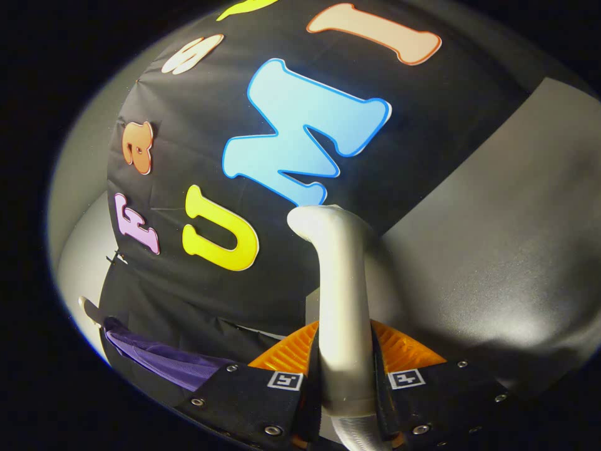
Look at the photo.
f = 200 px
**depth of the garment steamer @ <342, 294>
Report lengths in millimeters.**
114 mm

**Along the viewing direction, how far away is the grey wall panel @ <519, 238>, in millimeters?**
71 mm

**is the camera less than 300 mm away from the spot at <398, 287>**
yes

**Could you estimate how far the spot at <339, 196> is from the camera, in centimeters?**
45.4 cm

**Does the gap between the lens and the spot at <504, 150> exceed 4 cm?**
yes

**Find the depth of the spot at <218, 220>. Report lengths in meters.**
0.600 m

